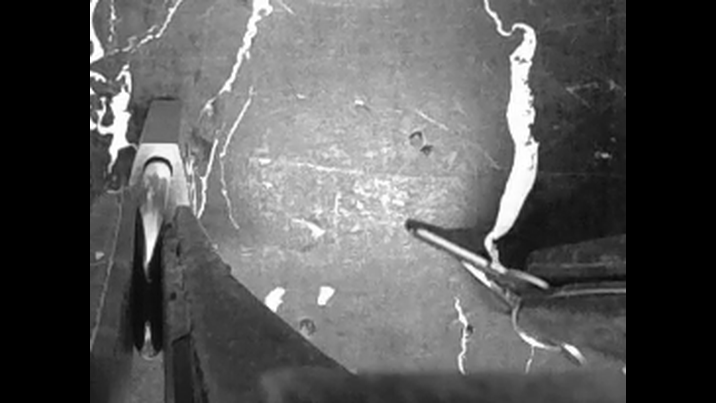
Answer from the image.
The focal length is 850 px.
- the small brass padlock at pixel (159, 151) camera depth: 14.9 centimeters
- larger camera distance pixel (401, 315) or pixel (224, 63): pixel (401, 315)
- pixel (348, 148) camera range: 19.1 centimeters
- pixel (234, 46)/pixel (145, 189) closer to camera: pixel (145, 189)
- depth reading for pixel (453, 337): 21.2 centimeters
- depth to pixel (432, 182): 19.8 centimeters
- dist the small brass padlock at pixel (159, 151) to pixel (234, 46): 3.9 centimeters
